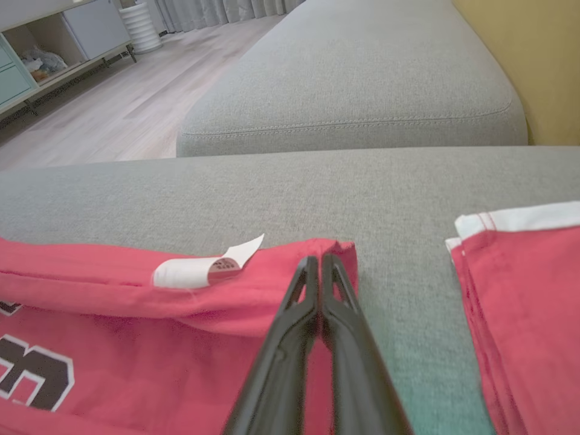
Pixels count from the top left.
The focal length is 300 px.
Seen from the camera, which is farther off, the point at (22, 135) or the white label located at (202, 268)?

The point at (22, 135).

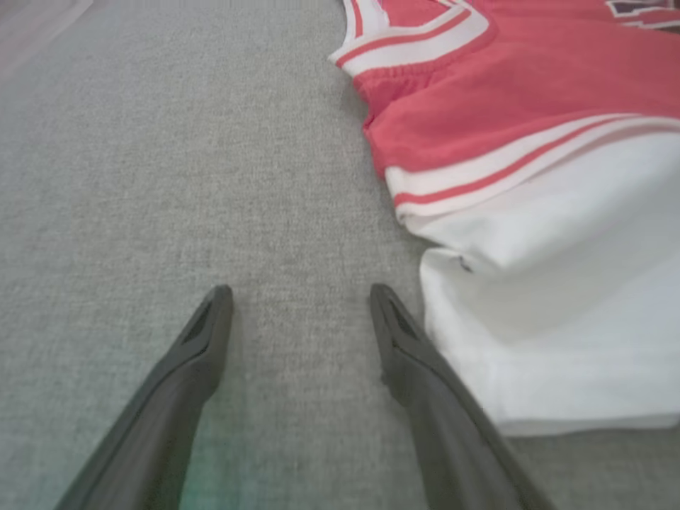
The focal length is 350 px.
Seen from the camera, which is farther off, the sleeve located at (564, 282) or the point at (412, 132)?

The point at (412, 132).

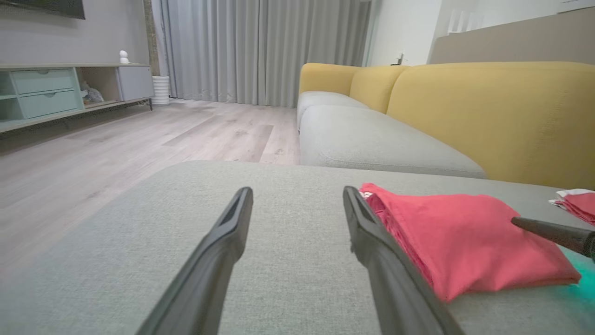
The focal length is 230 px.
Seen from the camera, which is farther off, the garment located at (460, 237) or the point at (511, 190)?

The point at (511, 190).

